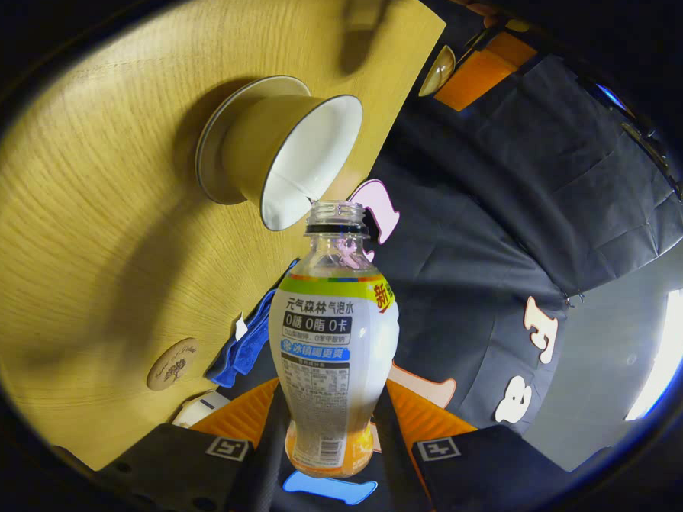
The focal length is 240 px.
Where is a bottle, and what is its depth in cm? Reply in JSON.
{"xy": [335, 307], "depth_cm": 9.3}
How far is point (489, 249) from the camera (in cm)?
95.8
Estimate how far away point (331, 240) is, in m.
0.109
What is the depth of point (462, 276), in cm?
90.7
